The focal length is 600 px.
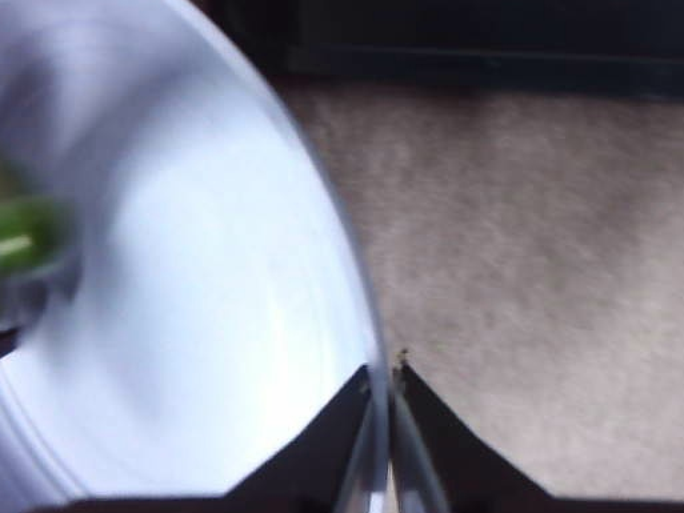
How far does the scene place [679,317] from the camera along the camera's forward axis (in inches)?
6.74

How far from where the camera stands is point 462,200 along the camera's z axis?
206 millimetres

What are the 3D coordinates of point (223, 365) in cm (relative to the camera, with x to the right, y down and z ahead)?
(-3.4, 3.1, 17.5)

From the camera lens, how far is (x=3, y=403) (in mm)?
213

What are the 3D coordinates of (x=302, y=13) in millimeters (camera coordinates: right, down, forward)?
(-15, -91, 230)

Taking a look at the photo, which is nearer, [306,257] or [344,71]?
[306,257]

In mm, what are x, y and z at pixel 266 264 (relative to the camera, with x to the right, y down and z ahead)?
(-20, 2, 158)

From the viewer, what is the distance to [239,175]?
0.499 ft

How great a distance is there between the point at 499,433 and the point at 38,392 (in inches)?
6.28

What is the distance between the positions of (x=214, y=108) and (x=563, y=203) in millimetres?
109

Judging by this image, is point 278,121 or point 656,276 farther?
point 656,276

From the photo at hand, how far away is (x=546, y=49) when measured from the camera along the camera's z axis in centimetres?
17.9

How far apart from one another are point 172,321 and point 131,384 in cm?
3.0

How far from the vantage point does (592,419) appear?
0.626 feet

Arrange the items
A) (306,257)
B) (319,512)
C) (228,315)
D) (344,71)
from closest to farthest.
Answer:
(319,512), (306,257), (228,315), (344,71)

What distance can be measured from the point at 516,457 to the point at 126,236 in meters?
0.150

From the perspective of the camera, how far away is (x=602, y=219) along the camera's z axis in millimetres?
180

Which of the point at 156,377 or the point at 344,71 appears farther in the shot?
the point at 344,71

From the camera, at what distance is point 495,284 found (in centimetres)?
20.4

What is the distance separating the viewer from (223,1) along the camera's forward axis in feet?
0.830

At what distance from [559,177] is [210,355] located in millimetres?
119

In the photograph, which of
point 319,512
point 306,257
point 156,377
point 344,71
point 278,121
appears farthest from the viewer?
point 344,71

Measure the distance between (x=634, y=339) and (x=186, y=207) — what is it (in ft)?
0.453
